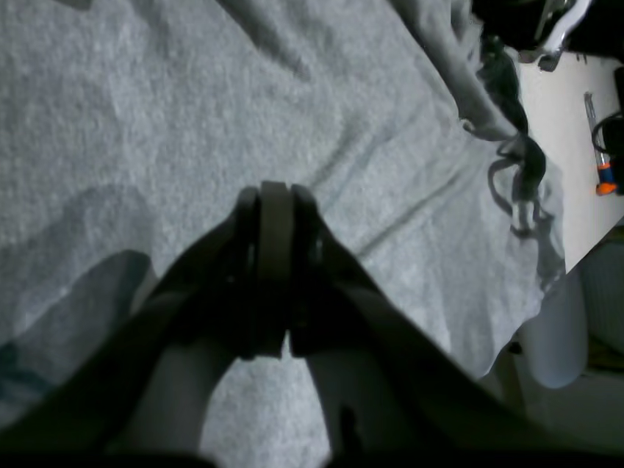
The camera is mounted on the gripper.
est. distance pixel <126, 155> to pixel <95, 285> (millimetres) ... 55
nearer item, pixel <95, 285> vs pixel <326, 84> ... pixel <95, 285>
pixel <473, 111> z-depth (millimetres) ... 359
